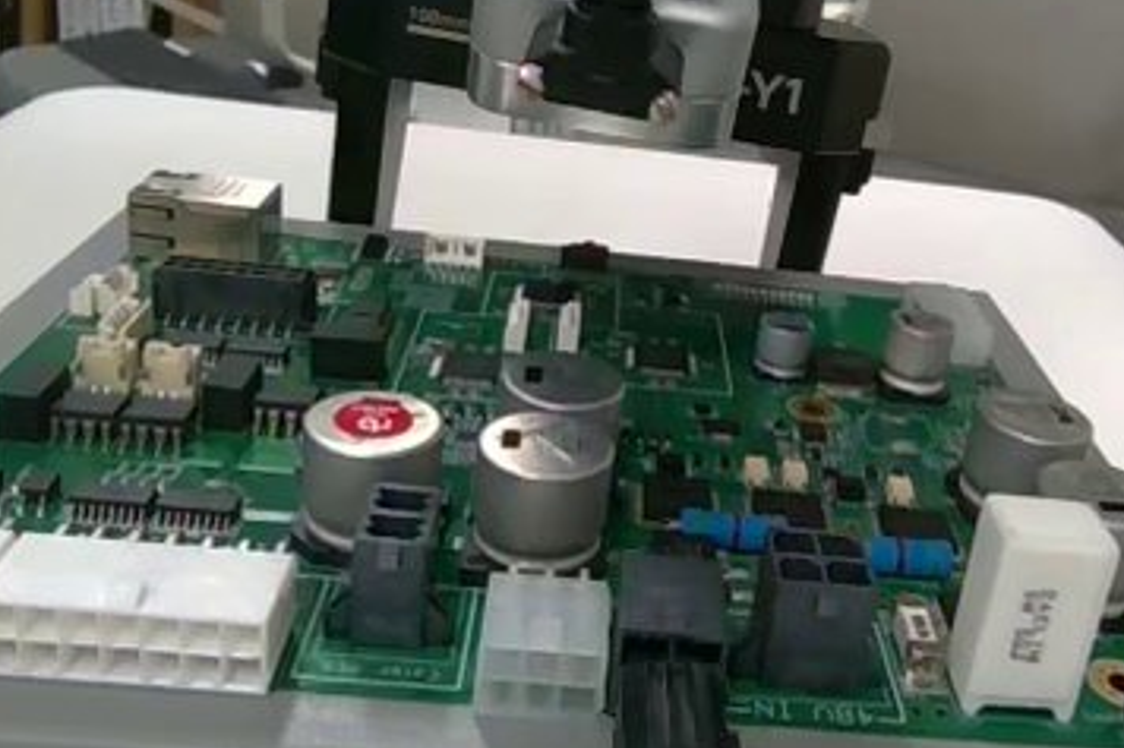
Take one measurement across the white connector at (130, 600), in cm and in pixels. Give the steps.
Actual span ≈ 1.6 cm
Edges: (125, 684), (135, 542)
Span in pixels = sqrt((135 - 125)^2 + (684 - 542)^2) = 142 px
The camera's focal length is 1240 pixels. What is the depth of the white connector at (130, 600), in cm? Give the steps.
Depth = focal length * actual span / span in pixels = 1240 * 1.6 / 142 = 14.0 cm
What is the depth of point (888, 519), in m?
0.184
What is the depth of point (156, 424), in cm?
18.5
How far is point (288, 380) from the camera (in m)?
0.209
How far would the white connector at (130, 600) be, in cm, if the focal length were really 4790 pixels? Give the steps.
Depth = focal length * actual span / span in pixels = 4790 * 1.6 / 142 = 54.0 cm
